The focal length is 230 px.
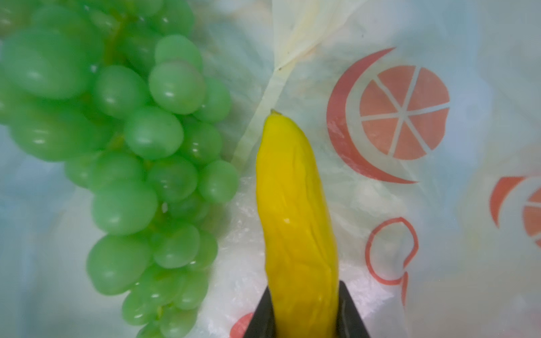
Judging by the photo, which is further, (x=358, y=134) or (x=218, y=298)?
(x=218, y=298)

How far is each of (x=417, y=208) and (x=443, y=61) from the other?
72mm

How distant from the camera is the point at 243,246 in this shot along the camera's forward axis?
5.19 inches

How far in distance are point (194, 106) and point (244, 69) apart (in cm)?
4.7

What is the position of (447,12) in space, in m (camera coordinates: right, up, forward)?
(0.089, 0.074, 0.101)

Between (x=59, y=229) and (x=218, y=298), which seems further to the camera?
(x=59, y=229)

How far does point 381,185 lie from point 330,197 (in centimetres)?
2.7

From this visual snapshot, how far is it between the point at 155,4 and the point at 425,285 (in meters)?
0.175

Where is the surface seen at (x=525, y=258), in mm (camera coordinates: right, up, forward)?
(130, -44, 98)

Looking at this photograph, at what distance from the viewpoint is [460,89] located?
0.101 m

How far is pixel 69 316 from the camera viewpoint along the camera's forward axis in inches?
6.28

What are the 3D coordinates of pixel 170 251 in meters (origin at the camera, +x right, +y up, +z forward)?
(-0.040, -0.032, 0.099)

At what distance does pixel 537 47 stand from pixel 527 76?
1.4 cm

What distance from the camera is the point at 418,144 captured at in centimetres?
10.7

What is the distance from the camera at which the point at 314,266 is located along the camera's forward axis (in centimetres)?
7.7

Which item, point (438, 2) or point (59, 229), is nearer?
point (438, 2)

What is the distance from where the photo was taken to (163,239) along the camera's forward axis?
0.099m

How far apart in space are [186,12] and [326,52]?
0.227ft

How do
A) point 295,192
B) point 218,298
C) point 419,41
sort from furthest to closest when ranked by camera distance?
point 218,298 → point 419,41 → point 295,192

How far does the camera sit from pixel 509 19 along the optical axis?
0.094 metres

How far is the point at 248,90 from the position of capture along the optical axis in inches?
4.95

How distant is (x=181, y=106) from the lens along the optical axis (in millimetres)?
89

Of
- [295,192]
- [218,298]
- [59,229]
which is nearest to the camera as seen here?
[295,192]
